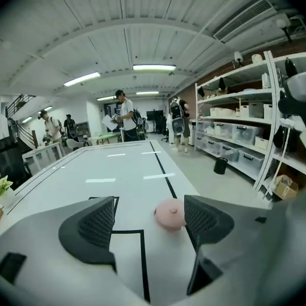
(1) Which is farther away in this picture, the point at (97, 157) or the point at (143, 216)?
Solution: point at (97, 157)
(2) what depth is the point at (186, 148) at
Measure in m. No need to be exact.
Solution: 2.7
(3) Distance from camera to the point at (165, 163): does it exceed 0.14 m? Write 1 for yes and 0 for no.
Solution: 1
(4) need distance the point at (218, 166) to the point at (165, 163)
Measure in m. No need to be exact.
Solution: 1.7
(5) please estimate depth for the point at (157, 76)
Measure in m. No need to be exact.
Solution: 3.1
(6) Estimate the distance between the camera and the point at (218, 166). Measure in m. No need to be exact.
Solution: 1.5
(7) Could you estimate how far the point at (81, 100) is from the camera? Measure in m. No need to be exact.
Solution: 3.3
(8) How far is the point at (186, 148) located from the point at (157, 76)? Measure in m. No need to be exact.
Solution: 3.3
